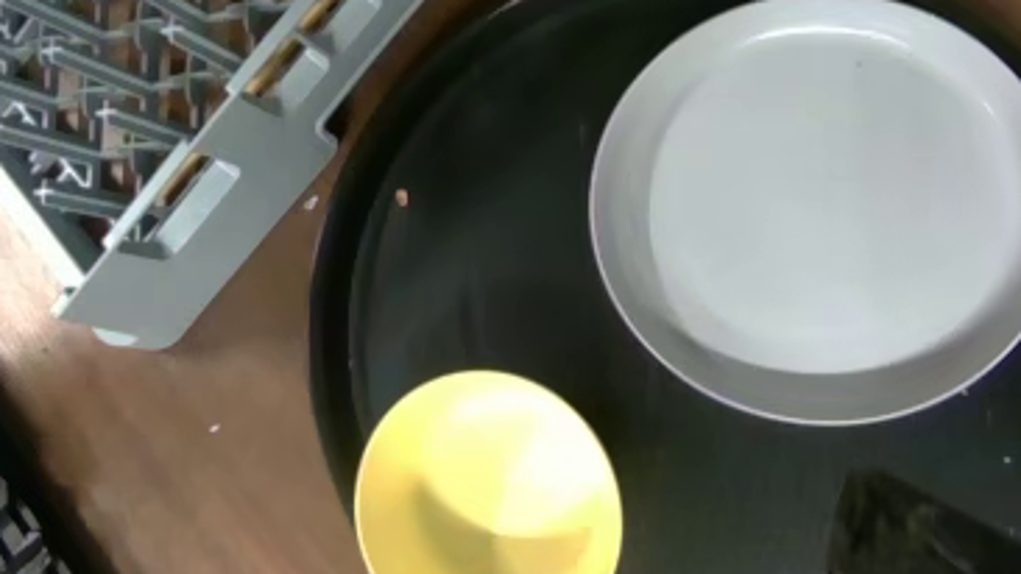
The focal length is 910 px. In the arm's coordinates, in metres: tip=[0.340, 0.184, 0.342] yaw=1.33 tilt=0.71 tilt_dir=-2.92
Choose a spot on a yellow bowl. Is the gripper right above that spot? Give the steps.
Yellow bowl: at (489, 500)
Spot straight below the gripper: (666, 394)
Offset right in the image ≈ -0.084 m
Offset up in the image ≈ -0.051 m
Image right, in the arm's axes = (cos(yaw), sin(yaw)) = (cos(1.33), sin(1.33)) = (0.238, 0.971)
Image up, in the arm's axes = (-sin(yaw), cos(yaw)) = (-0.971, 0.238)
Move = offset right * image right + offset up * image up = -0.084 * (0.238, 0.971) + (-0.051) * (-0.971, 0.238) = (0.030, -0.094) m
Target = tip + move = (0.340, 0.184) + (0.030, -0.094) = (0.370, 0.090) m
Length of the move = sqrt(0.030^2 + (-0.094)^2) = 0.099 m
Lined up (within 0.02 m)? 0.099 >= 0.02, so no
